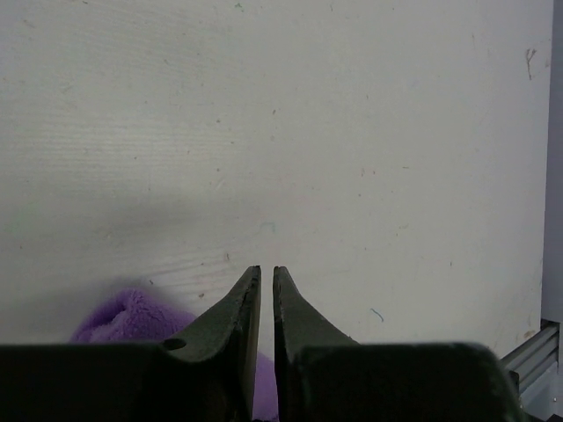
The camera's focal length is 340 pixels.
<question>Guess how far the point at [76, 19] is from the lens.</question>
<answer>16.9cm.</answer>
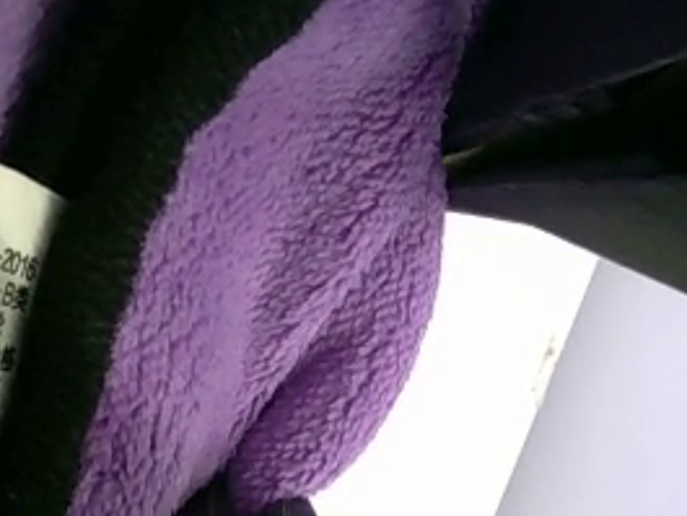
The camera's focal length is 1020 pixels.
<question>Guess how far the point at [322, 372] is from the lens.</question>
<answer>13.3cm.</answer>
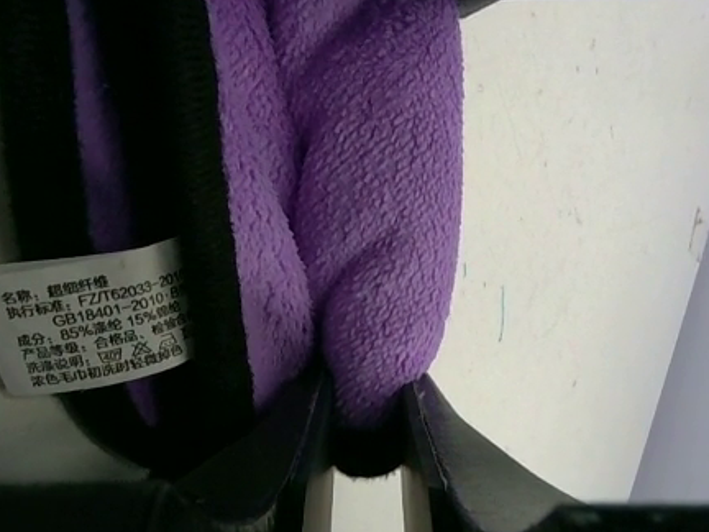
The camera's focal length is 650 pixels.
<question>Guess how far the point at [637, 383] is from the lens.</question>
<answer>53.2cm.</answer>
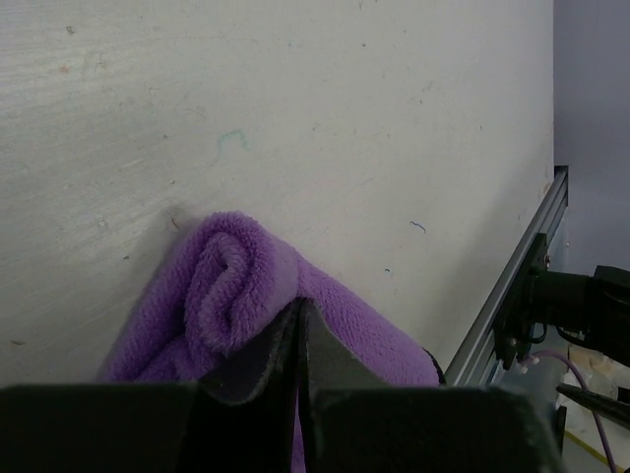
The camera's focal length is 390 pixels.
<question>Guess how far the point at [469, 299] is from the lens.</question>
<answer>33.6cm.</answer>
